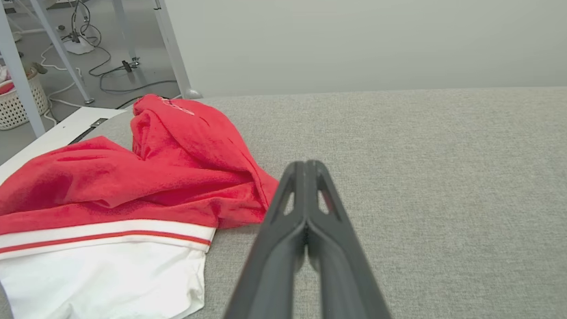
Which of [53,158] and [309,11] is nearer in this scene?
[53,158]

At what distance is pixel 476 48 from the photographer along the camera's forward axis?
590 millimetres

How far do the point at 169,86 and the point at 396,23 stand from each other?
1.010 m

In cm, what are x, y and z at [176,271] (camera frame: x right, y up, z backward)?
(-7.8, -8.1, -24.5)

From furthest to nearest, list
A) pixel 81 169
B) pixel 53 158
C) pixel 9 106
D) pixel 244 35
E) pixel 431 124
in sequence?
1. pixel 9 106
2. pixel 244 35
3. pixel 431 124
4. pixel 53 158
5. pixel 81 169

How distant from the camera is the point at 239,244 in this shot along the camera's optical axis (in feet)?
0.877

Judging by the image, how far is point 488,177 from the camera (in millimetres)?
288

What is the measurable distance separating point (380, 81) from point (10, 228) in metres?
0.614

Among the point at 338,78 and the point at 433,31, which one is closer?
the point at 433,31

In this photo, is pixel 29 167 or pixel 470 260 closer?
pixel 470 260

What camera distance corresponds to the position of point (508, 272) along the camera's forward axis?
0.733ft

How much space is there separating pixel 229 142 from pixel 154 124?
0.075 metres

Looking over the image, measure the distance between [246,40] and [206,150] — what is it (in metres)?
0.436

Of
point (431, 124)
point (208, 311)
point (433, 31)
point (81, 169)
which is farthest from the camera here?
point (433, 31)

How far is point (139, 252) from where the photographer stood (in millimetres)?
253

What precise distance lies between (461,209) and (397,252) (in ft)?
0.227

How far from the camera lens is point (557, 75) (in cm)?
59.3

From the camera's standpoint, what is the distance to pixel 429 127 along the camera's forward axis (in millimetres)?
355

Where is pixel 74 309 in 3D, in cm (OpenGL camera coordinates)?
(-13.4, -9.6, -21.5)

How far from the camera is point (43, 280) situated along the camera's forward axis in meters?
0.232

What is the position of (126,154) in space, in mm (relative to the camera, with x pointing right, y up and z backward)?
(-131, 5, -280)

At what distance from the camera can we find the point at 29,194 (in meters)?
0.265

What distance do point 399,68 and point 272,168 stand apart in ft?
1.417
